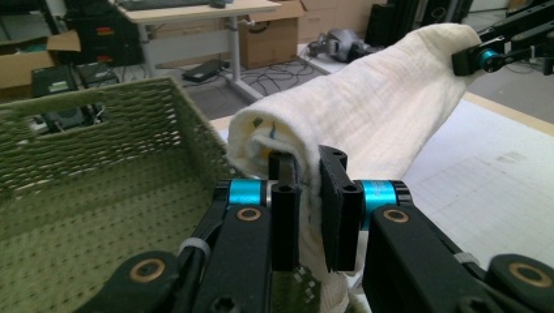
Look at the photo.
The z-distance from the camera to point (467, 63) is 0.254m.
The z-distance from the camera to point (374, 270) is 0.071m.
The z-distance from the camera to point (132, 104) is 0.378m.
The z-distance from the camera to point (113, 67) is 2.485m.
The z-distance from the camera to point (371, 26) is 3.033m.
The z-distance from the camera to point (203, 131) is 0.302m.
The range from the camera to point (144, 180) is 0.380m.
